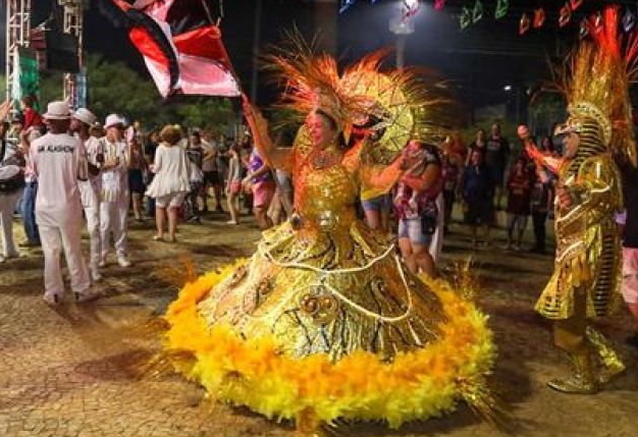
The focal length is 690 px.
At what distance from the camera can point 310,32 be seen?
2589 centimetres

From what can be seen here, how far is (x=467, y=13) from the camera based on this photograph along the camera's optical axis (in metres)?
14.5

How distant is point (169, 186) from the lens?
9.79 m

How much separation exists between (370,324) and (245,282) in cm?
101

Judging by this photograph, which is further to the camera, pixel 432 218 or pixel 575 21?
pixel 575 21

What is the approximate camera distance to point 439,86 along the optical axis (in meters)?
5.07

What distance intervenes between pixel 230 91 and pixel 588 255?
2.59 metres

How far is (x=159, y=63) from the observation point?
4.77 metres

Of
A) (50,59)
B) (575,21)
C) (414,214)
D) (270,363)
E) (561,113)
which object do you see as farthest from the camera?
(575,21)

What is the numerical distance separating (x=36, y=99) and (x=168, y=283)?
648cm

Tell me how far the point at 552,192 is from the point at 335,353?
7.22 m

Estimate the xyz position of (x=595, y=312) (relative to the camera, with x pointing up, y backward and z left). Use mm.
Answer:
(-634, -4635, -1871)

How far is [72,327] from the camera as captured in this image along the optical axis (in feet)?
19.8

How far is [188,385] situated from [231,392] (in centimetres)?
71

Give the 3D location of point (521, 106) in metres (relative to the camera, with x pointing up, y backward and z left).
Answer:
(4.25, -26.02, -7.67)

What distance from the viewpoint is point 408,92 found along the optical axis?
5043mm

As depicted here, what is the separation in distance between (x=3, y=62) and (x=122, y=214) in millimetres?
23911

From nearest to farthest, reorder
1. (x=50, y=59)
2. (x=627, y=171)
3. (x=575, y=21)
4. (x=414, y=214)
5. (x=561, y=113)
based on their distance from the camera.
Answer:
(x=627, y=171) → (x=414, y=214) → (x=50, y=59) → (x=561, y=113) → (x=575, y=21)

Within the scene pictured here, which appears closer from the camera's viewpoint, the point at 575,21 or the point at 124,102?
the point at 575,21

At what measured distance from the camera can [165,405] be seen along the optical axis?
433 cm

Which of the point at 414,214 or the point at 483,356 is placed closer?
the point at 483,356

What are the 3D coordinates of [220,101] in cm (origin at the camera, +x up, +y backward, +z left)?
(507, -2974, 425)

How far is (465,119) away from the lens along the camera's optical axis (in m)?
5.31
